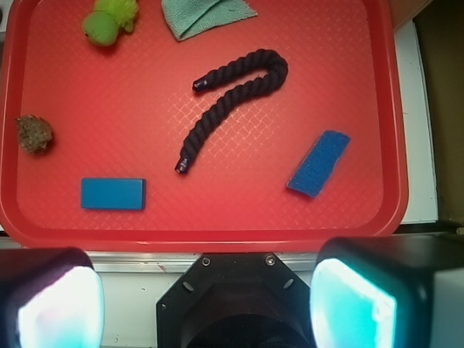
How far should the jaws open to grab the rock?
A: 5.5cm B: 2.0cm C: 3.3cm D: 1.2cm
Answer: C: 3.3cm
